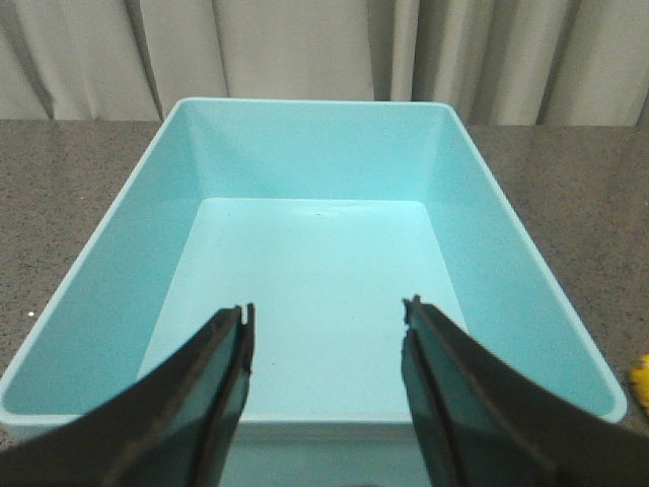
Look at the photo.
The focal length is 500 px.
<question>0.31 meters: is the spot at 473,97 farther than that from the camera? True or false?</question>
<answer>true</answer>
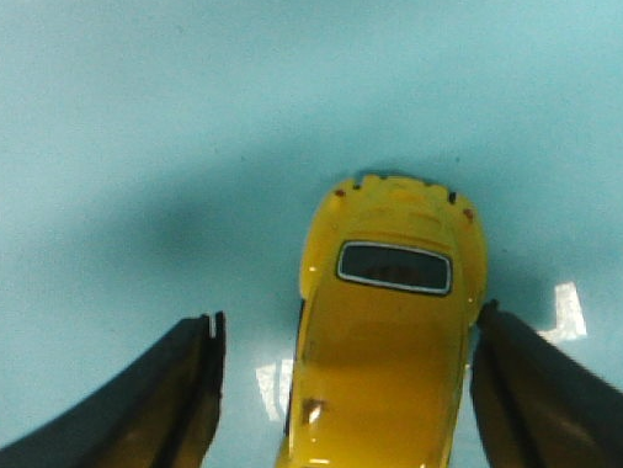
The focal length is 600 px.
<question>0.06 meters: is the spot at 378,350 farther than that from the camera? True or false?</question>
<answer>true</answer>
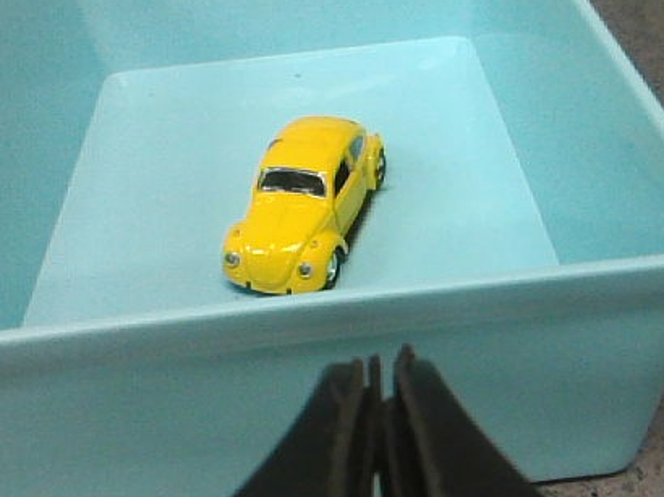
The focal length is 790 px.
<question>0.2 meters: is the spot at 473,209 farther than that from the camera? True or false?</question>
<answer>true</answer>
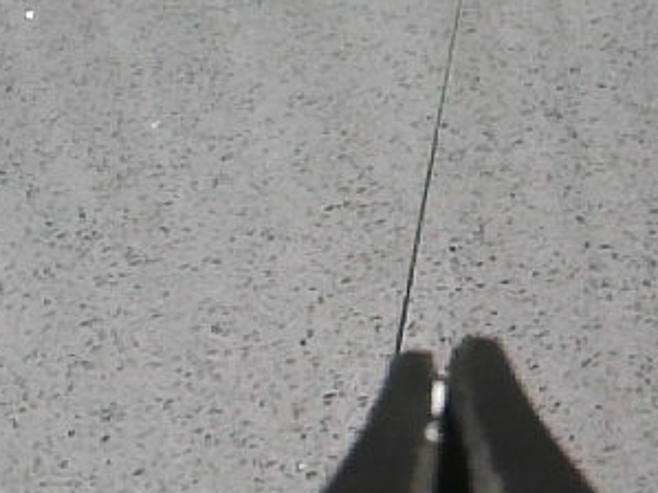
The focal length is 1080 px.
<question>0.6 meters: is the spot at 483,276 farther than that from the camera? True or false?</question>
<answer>false</answer>
